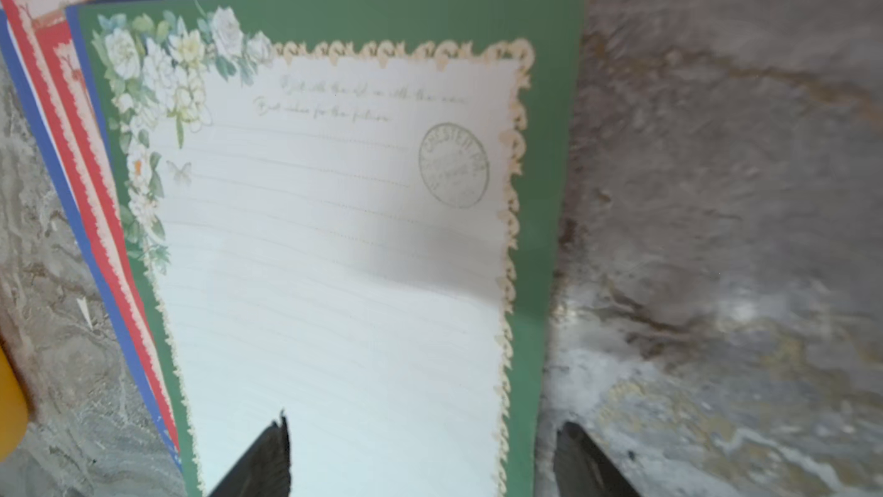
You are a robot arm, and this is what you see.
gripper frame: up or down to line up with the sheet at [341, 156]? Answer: up
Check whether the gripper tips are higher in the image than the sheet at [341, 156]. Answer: no
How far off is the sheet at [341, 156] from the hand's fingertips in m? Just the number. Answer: 0.075
